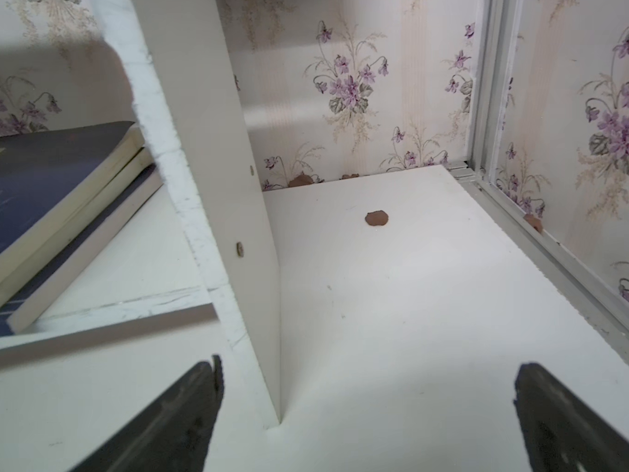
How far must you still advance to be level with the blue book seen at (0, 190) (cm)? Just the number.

8.1

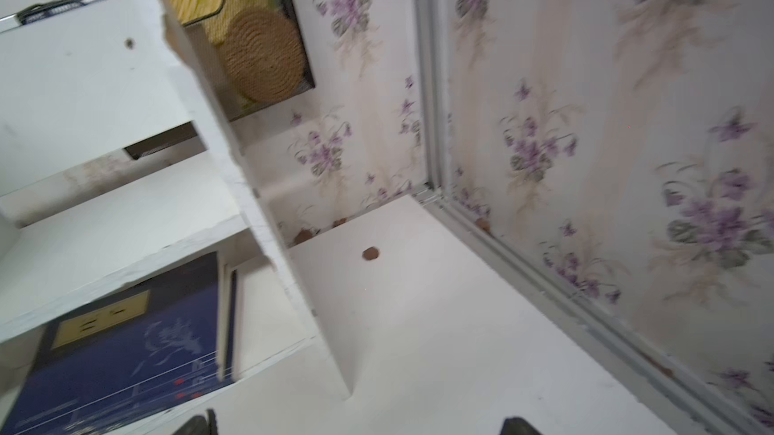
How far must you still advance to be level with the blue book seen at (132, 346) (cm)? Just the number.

14.4

